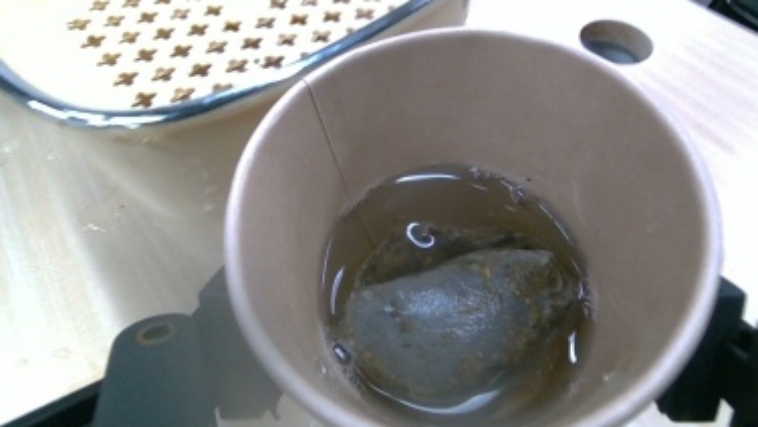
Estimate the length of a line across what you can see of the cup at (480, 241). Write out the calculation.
Actual size ≈ 7.3 cm
Opposite edges: (226, 241), (718, 241)
Apparent size = 718 - 226 = 492 px
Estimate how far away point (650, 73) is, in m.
0.284
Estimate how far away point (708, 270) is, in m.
0.062
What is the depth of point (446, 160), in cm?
12.2
